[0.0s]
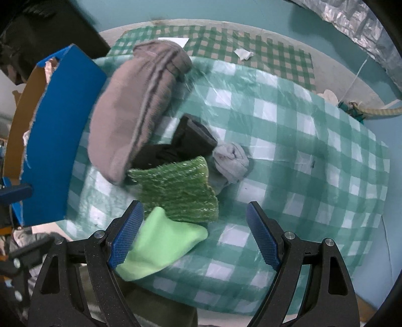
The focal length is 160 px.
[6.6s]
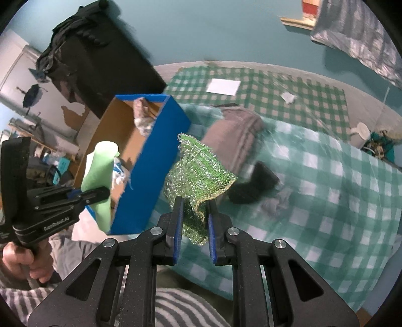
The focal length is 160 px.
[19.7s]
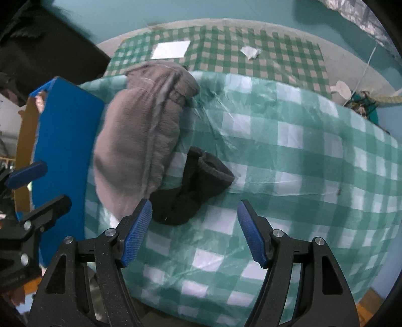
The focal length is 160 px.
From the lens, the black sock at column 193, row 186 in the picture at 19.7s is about 15.6 cm away.
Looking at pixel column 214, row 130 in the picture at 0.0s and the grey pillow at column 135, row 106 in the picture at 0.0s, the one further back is pixel column 214, row 130 in the picture at 0.0s.
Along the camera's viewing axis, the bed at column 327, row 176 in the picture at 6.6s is 22.6 cm out.
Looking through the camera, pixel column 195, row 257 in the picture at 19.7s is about 17.2 cm away.
